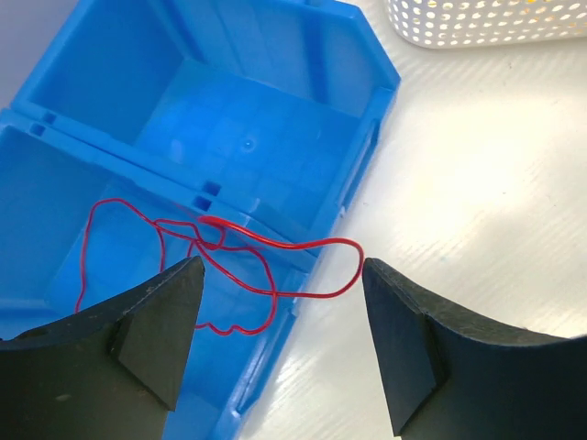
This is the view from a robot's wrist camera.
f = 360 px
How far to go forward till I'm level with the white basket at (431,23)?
Approximately 0.228m.
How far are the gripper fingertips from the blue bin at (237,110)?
Approximately 0.239m.
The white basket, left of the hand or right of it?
Right.
